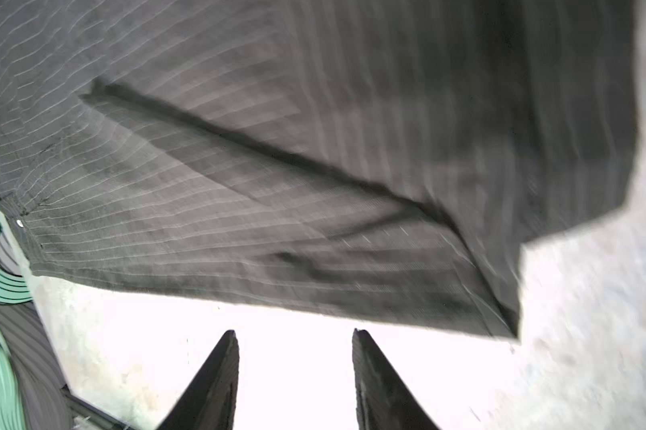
Please report the left/right offset of the cloth near <418, 89> from the gripper.
A) 6.6 cm left B) 6.6 cm right

B

Along the gripper's pointing direction, how far is the fingertip plane from the cloth near <418, 89>?
A) 8.3 cm B) 3.8 cm

A

